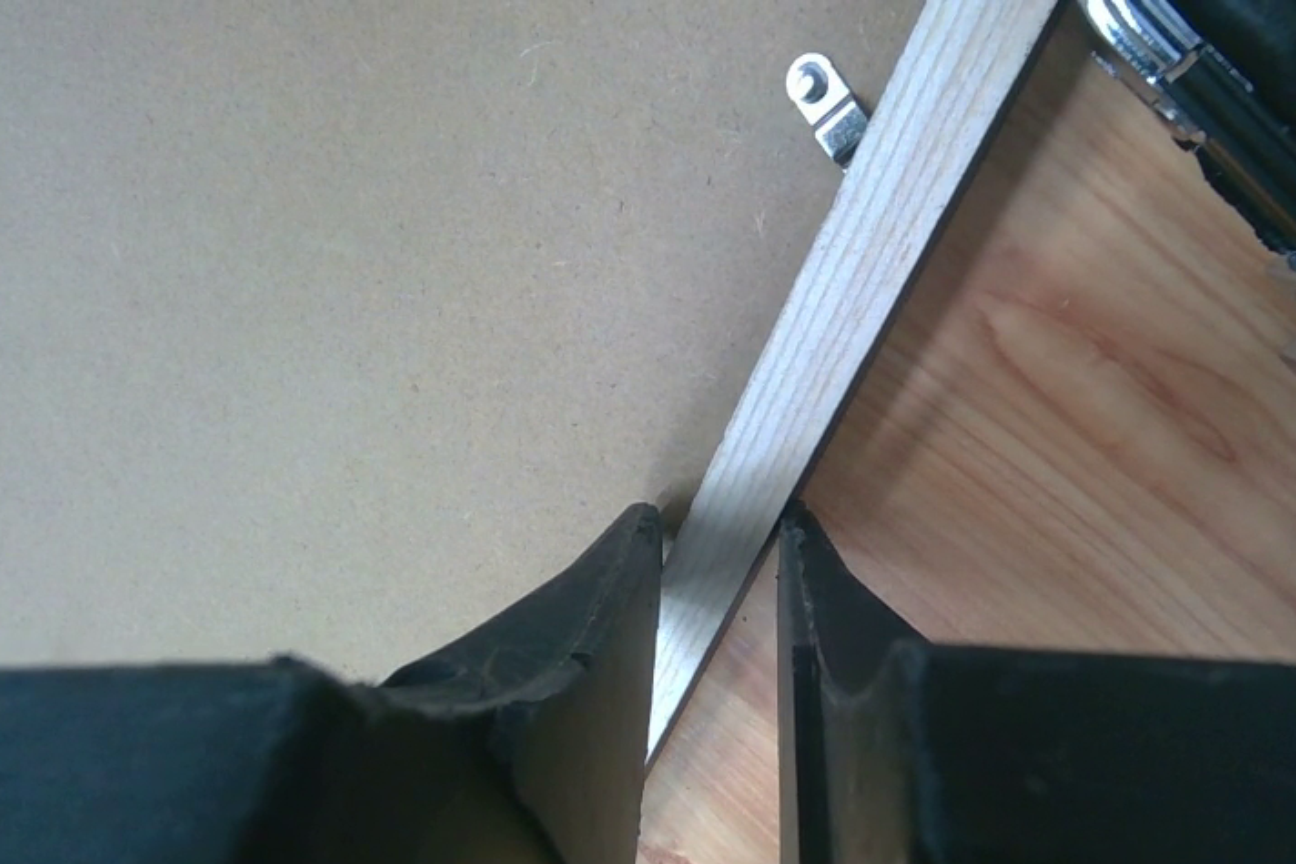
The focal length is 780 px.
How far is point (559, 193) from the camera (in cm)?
14.2
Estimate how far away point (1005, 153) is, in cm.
12.1
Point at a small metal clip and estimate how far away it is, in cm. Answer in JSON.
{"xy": [820, 95], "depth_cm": 12.2}
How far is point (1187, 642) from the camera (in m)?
0.135
